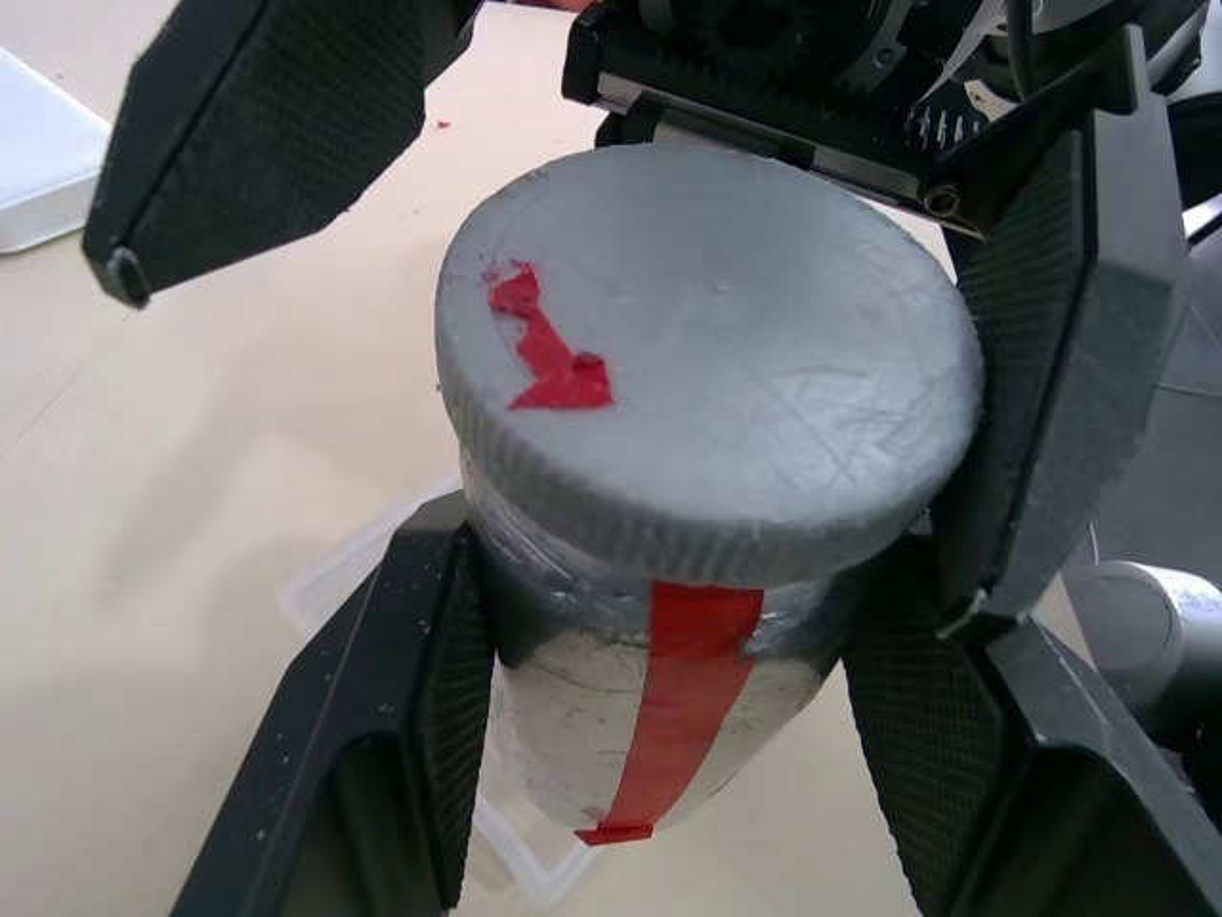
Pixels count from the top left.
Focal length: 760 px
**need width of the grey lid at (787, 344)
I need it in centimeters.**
About 4.4 centimeters, judging by the image.

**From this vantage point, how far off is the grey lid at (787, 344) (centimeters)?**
I'd say 6.1 centimeters.

